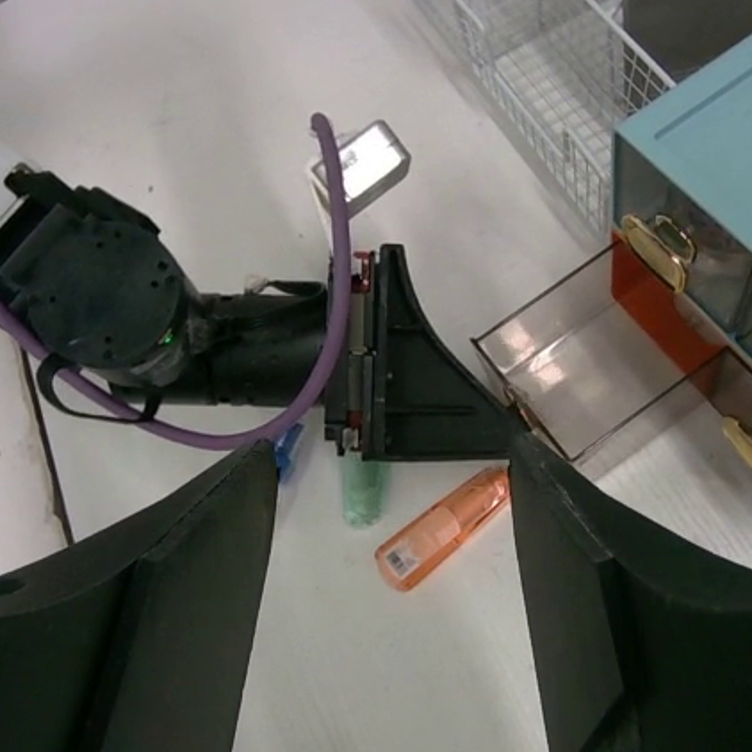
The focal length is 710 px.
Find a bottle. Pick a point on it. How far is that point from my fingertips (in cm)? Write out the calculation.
Where the fingertips would meet: pixel (392, 454), depth ≈ 14.9 cm
Bottle: pixel (439, 531), depth ≈ 37.0 cm
Ahead = object depth − fingertip depth = 37.0 − 14.9 = 22.1 cm
Right of the fingertips ≈ 1.7 cm
Down from the fingertips ≈ 6.9 cm
Straight-line distance = √(ahead² + right² + down²) = √(22.1² + 1.7² + 6.9²) = 23.2 cm
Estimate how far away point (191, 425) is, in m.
0.446
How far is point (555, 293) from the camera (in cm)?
42.4
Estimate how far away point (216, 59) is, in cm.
58.2
